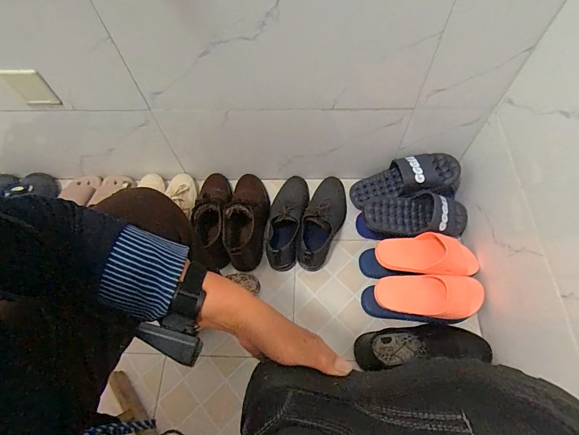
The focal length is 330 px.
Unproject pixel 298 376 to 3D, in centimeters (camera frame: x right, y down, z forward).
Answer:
(0.8, 15.0, 31.4)

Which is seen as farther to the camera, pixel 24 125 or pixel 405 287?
pixel 24 125

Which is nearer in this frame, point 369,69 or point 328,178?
point 369,69

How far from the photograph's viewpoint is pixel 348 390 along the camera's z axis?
11.49 inches

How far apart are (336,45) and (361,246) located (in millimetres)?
485

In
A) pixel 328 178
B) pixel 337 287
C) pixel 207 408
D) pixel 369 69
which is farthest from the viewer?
pixel 328 178

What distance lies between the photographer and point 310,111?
2.482ft

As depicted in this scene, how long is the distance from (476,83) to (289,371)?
2.158 feet

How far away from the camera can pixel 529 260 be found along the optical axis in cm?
71.3

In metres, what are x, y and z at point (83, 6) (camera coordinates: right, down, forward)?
(-0.370, -0.379, 0.597)

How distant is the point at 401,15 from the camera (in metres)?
0.564

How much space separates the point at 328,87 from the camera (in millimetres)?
693

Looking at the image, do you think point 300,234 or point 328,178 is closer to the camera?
point 300,234

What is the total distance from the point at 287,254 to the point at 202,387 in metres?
0.356

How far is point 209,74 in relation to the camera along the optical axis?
68.5cm

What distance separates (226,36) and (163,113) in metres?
0.276

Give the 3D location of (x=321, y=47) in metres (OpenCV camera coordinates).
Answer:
(0.059, -0.318, 0.622)

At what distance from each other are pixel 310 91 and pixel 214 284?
495 mm

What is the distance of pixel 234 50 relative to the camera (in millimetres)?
626

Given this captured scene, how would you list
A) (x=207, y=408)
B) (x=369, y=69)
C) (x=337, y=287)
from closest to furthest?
(x=369, y=69)
(x=207, y=408)
(x=337, y=287)

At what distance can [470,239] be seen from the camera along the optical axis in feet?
2.720

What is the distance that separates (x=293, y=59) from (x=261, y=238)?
437mm

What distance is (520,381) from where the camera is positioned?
0.267m
